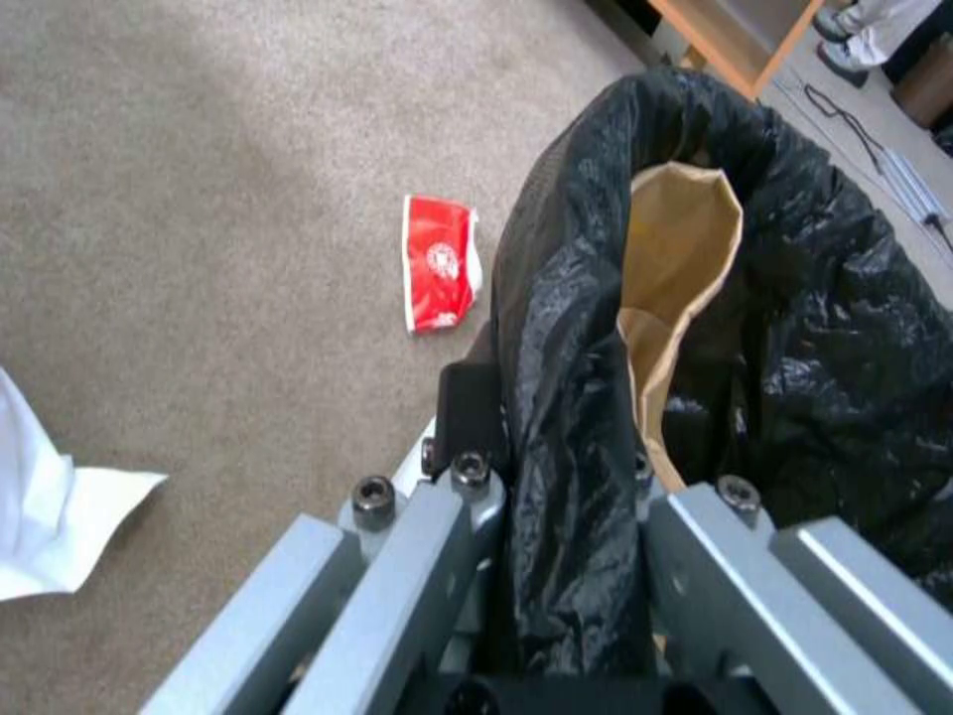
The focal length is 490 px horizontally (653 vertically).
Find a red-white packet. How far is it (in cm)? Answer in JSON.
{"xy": [438, 263], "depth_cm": 61.0}
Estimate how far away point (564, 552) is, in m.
0.080
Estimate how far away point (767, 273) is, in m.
0.196
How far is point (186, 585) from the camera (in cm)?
38.7
